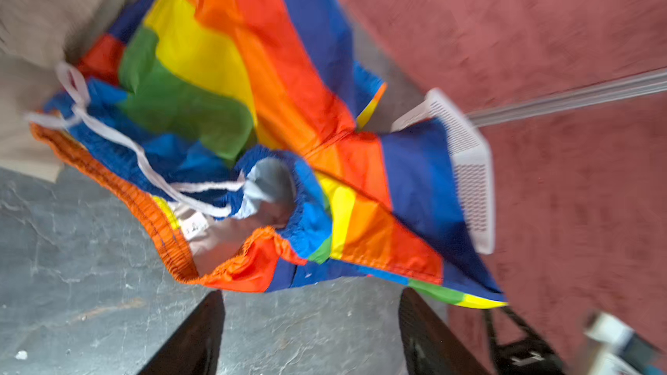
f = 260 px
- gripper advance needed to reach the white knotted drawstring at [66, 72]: 14.7cm.
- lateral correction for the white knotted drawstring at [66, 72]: Left.
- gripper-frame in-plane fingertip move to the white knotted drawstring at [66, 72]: 18.5cm to the left, then 5.0cm up.
